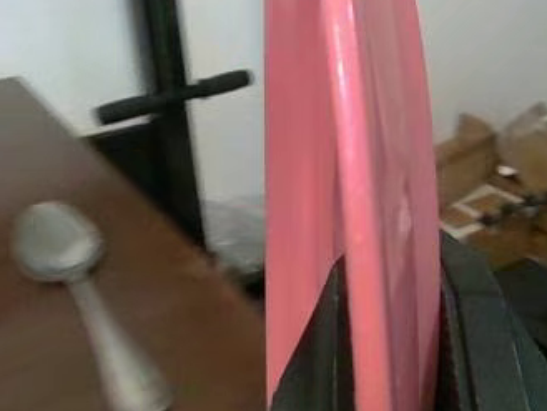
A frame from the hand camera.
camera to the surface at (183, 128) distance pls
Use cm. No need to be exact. 101 cm.
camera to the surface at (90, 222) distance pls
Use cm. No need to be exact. 44 cm.
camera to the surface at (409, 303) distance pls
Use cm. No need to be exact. 8 cm.
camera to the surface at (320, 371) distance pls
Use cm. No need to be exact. 7 cm.
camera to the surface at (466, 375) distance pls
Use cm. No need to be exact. 7 cm.
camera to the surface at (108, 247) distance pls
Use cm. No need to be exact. 41 cm.
